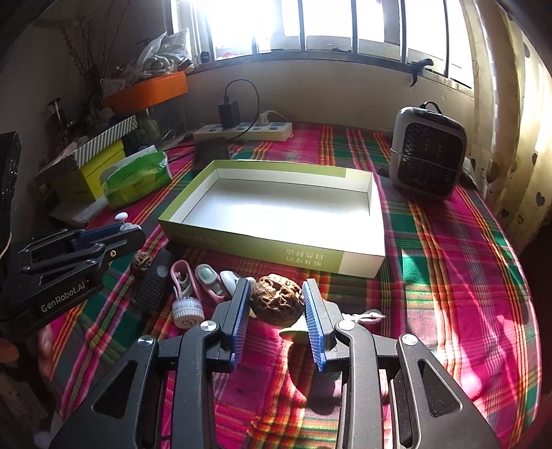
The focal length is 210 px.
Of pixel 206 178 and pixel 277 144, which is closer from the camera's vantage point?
pixel 206 178

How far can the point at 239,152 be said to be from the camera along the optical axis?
40.6 cm

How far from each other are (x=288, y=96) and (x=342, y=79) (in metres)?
0.159

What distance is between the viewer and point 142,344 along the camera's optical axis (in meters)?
0.060

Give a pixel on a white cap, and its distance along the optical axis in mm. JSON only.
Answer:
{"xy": [188, 311], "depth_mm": 148}

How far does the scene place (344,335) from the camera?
71mm

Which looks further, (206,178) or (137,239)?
(206,178)

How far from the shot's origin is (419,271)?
0.180 m

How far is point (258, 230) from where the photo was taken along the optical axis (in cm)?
24.1

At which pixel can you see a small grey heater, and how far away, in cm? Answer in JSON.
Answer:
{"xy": [430, 159], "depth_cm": 22.4}

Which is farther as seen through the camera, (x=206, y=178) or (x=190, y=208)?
(x=206, y=178)

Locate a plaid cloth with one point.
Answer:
(466, 276)

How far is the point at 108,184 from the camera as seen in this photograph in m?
0.294

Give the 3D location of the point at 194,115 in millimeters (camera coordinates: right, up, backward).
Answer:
(-264, 383, -590)

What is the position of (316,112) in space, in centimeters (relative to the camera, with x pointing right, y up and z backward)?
(11.7, 32.9, -51.2)

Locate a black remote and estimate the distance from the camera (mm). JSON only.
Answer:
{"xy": [154, 283], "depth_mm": 173}

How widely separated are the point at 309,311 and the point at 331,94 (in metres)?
0.565

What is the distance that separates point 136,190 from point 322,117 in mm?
493

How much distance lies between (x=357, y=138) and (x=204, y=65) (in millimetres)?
500

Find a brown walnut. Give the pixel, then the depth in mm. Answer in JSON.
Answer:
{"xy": [277, 304], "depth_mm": 98}

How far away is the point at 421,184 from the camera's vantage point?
0.250 meters

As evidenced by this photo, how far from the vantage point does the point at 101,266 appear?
95mm
